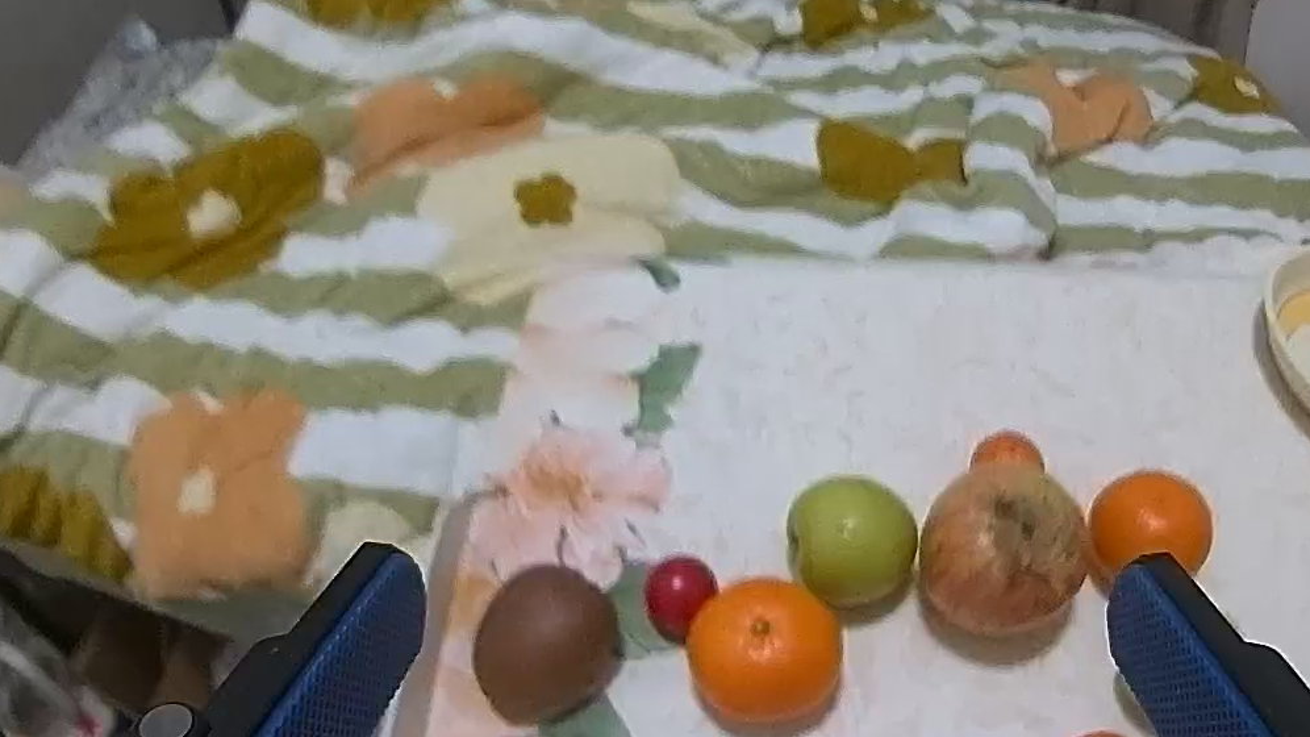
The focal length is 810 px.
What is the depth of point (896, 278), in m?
0.49
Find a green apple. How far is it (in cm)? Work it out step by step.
Position in the image: (851, 538)
Endpoints: (788, 544), (918, 544)
Apparent span = 918 - 788 = 130 px
Physical span: about 5.3 cm
Depth = focal length * physical span / apparent span = 810 * 5.3 / 130 = 33.0 cm
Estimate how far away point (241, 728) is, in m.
0.06
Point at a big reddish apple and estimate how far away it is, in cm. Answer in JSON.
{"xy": [1000, 549], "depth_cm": 28.9}
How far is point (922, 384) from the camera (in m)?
0.43
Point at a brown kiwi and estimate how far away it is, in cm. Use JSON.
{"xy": [547, 640], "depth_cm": 28.2}
